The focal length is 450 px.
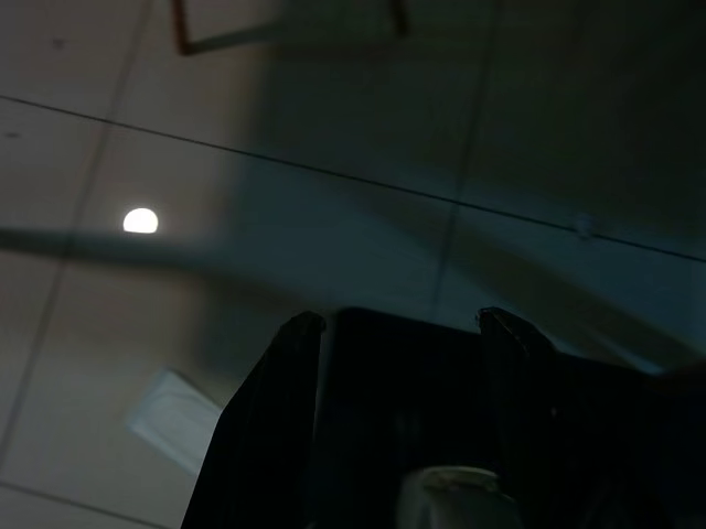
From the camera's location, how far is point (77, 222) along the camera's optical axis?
71.5 cm

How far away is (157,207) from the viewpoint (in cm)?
72.6

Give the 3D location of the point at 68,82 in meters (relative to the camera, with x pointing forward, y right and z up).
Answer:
(0.768, -0.499, 0.317)

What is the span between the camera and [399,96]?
778 mm

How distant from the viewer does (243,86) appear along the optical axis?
0.773 m

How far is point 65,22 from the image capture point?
788mm

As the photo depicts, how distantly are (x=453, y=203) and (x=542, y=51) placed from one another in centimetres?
33.9

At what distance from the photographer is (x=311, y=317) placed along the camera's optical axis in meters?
0.107

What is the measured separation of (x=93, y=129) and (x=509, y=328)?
85.0 centimetres

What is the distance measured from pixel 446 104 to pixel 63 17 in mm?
691

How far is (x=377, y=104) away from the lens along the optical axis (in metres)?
0.776

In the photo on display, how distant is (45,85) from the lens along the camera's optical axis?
77.3 cm

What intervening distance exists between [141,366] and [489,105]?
70.7 centimetres

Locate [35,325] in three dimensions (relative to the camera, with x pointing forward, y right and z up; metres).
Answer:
(0.683, -0.494, -0.091)

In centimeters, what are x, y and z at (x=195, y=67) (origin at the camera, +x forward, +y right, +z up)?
(77.9, -28.4, 34.6)

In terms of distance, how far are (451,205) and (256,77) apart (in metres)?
0.403

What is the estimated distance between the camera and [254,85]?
0.774m

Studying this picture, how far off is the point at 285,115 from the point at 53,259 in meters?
0.437
